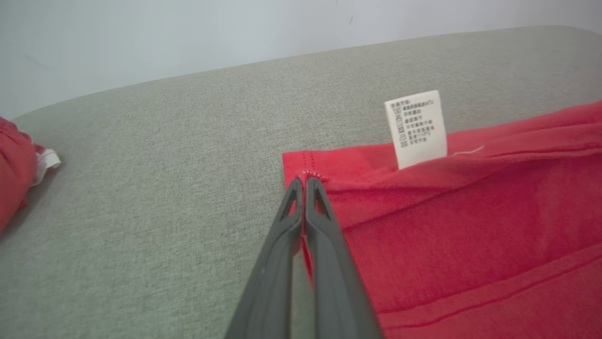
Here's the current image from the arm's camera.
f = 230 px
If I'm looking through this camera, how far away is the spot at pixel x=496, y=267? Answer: 11.6 centimetres
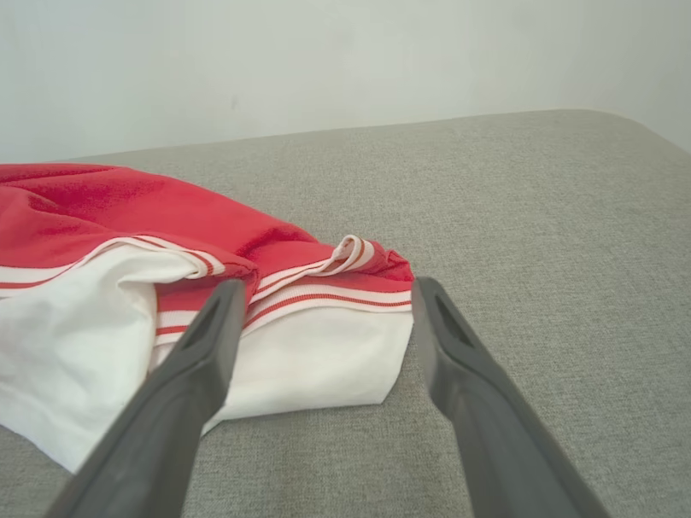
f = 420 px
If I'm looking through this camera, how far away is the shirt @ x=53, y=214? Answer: 23.6 centimetres
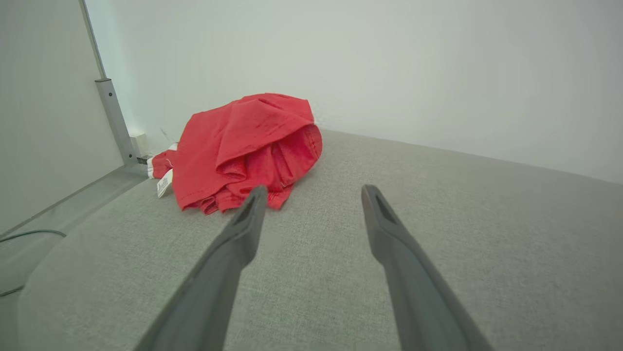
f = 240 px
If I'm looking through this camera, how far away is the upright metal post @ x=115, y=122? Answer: 79.6 centimetres
